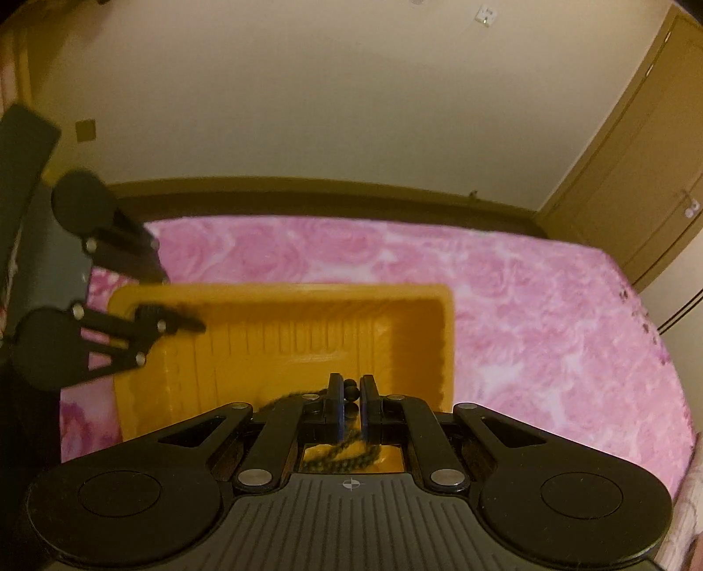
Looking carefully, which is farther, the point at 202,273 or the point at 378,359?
the point at 202,273

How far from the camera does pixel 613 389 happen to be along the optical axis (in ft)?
1.682

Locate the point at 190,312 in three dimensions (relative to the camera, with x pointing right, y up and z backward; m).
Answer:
(-0.109, -0.006, -0.206)

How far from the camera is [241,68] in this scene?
34.21 inches

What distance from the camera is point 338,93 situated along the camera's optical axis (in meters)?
1.059

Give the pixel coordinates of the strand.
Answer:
(349, 391)

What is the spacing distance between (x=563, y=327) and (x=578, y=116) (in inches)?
63.39

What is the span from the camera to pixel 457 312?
1.516 feet

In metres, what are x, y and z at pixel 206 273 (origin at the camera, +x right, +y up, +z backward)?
(-0.163, 0.034, -0.348)

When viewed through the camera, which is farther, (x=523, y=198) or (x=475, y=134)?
(x=523, y=198)

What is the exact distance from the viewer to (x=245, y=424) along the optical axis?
81 mm

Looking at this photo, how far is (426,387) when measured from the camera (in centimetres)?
27.9

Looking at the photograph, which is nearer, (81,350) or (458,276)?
(81,350)

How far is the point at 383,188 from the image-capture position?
154.1 cm

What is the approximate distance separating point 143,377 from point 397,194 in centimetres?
157.8

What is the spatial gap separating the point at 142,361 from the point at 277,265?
0.242 meters

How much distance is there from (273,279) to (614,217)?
2.080 m

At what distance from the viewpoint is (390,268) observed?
45.8cm
